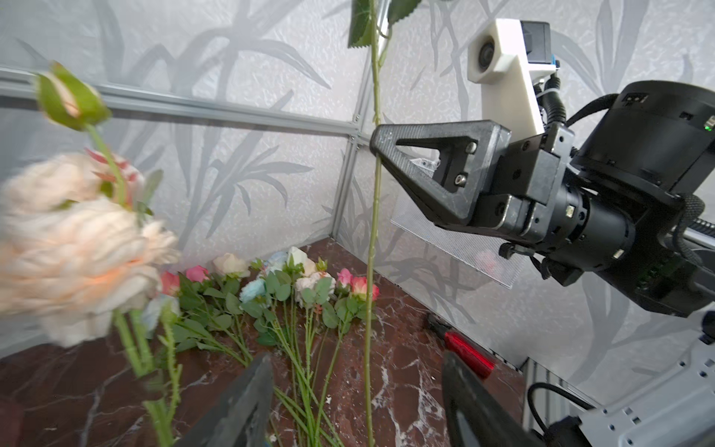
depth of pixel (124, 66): 394 millimeters
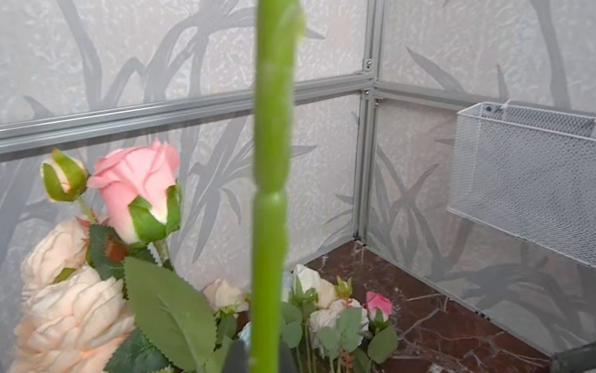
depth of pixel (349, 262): 905 millimeters
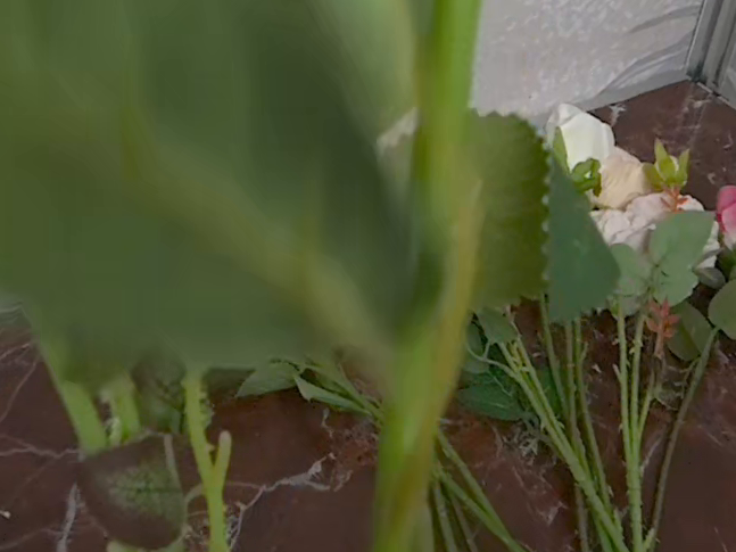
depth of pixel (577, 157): 579 millimeters
